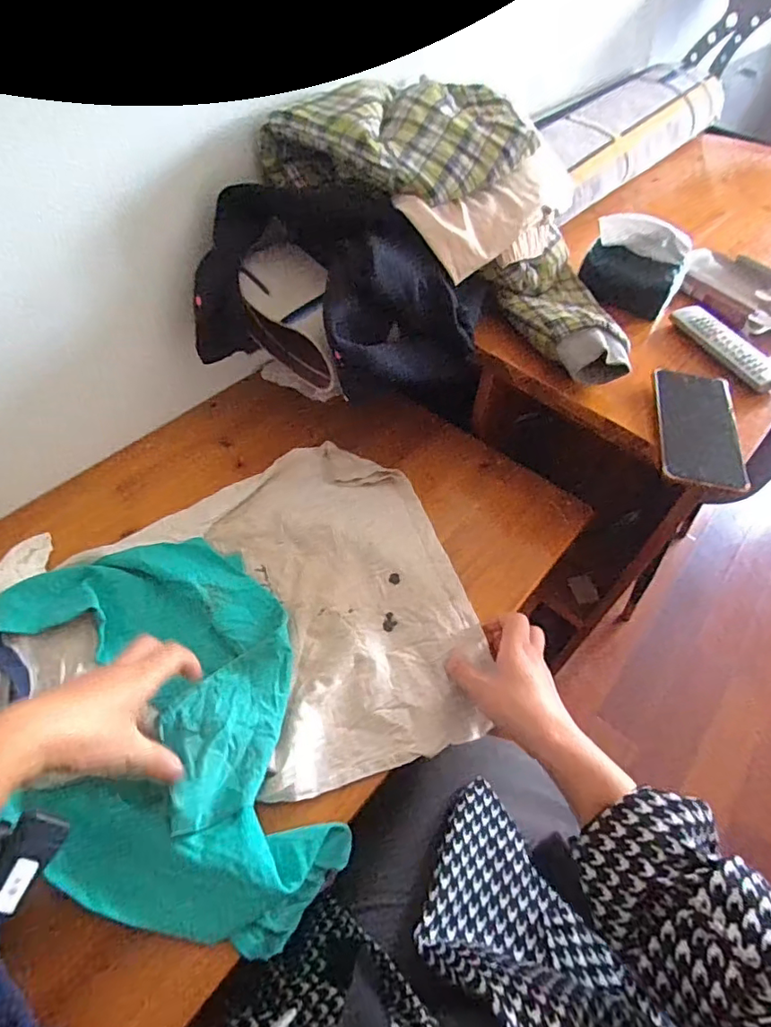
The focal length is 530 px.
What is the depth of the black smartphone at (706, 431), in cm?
55.7
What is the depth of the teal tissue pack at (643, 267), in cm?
68.8
